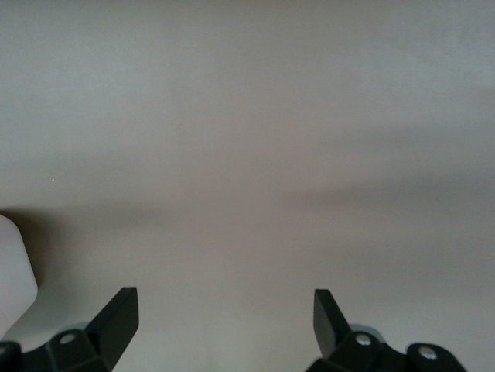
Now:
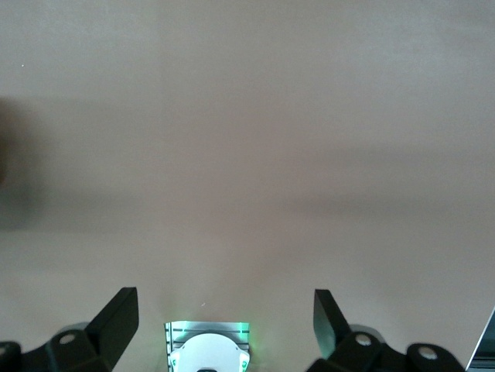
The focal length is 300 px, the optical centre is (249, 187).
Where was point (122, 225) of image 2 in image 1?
[158, 317]
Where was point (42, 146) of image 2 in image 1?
[76, 250]
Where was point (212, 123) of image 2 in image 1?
[238, 213]
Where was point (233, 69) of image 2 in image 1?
[253, 159]
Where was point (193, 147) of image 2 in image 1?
[221, 237]
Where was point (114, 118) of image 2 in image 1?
[140, 218]
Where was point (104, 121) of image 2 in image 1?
[131, 221]
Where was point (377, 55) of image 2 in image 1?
[404, 126]
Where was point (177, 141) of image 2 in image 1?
[204, 233]
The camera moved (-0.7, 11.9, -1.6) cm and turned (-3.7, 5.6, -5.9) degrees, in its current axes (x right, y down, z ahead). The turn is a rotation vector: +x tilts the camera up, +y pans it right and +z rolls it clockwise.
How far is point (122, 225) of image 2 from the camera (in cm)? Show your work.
Match in image 1: (158, 317)
Lens distortion: small
With the camera's turn undone = (158, 317) rotated by (3.7, -5.6, 5.9) degrees = (115, 287)
Parallax in y = 287 − 225 = 62 px
Pixels from centre = 287 − 187 = 100 px
Depth = (focal length × move down − pixels from centre × move ahead) ÷ parallax = (300 × 11.9 − 100 × (-1.6)) ÷ 62 = (3570 − (-160)) ÷ 62 = 3730 ÷ 62 = 60.2 cm
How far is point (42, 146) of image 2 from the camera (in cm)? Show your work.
Match in image 1: (76, 250)
Lens distortion: small
With the camera's turn undone = (76, 250) rotated by (3.7, -5.6, 5.9) degrees = (31, 213)
Parallax in y = 213 − 146 = 67 px
Pixels from centre = 213 − 187 = 26 px
Depth = (focal length × move down − pixels from centre × move ahead) ÷ parallax = (300 × 11.9 − 26 × (-1.6)) ÷ 67 = (3570 − (-41.6)) ÷ 67 = 3611.6 ÷ 67 = 53.9 cm
